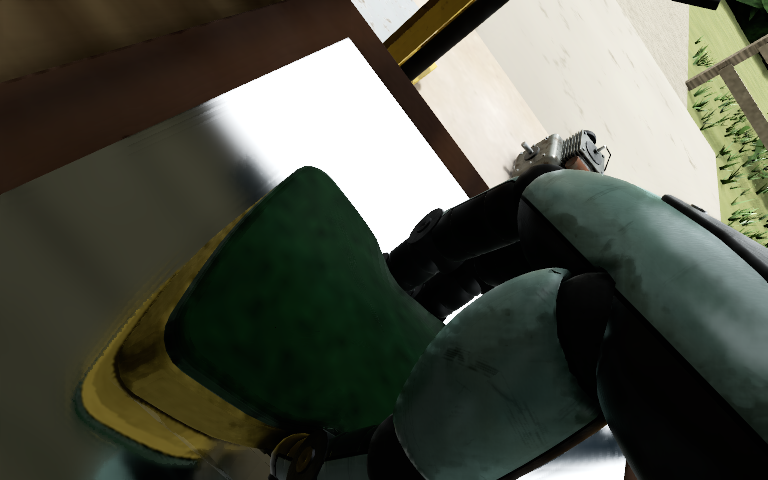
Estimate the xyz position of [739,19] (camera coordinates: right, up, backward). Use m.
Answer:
(13.461, 8.349, -21.024)

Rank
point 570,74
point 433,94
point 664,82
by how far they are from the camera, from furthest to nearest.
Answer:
1. point 664,82
2. point 570,74
3. point 433,94

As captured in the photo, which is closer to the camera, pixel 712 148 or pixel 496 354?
pixel 496 354

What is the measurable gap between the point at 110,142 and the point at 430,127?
153 millimetres

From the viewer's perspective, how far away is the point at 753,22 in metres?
20.02

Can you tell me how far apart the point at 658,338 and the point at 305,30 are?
199 mm

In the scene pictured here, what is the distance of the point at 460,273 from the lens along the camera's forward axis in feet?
0.53

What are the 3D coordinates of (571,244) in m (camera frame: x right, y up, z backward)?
(0.029, -0.001, -0.087)

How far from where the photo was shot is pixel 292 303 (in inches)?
4.80

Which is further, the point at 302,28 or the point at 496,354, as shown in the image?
the point at 302,28

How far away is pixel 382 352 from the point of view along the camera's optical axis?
0.438 feet

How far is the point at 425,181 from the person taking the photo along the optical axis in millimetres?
240

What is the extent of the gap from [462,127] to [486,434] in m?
2.05

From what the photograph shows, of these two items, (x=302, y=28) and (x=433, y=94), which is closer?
(x=302, y=28)

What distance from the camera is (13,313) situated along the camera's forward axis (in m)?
0.11

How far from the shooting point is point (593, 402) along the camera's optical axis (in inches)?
2.94

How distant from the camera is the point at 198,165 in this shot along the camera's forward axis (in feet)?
0.53

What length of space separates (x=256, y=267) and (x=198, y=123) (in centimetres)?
6.9

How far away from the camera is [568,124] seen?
113.65 inches

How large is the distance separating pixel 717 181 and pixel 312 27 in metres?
5.73

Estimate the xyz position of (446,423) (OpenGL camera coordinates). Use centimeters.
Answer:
(0.9, -2.7, -8.2)

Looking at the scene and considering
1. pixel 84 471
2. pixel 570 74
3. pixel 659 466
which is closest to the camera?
pixel 659 466

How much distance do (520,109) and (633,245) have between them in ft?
8.47
